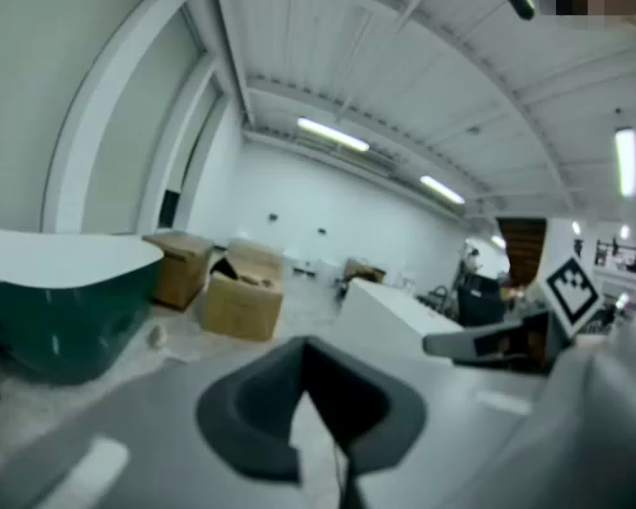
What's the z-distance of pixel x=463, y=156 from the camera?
It's 252 centimeters away.
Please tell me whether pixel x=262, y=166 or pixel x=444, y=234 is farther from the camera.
Pixel x=444, y=234 is deeper.
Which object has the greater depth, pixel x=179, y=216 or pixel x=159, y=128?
I'd go with pixel x=179, y=216.
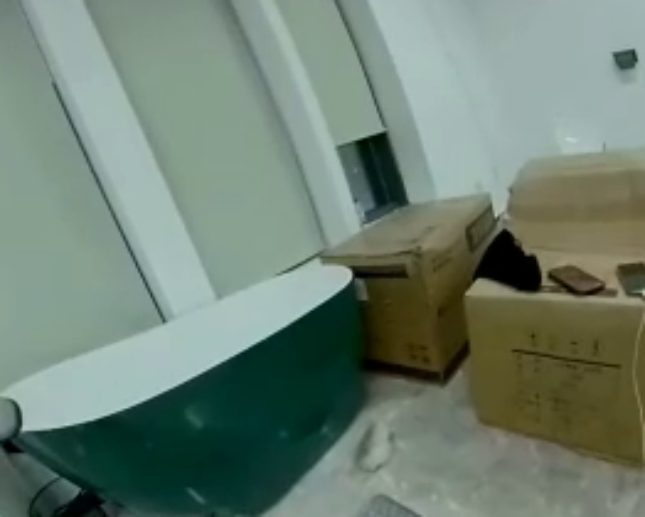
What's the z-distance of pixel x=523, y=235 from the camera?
It's 119 centimeters away.
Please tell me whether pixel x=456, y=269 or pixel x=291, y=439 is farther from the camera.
Pixel x=456, y=269 is deeper.
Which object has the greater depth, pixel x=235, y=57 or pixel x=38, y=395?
I'd go with pixel x=235, y=57.
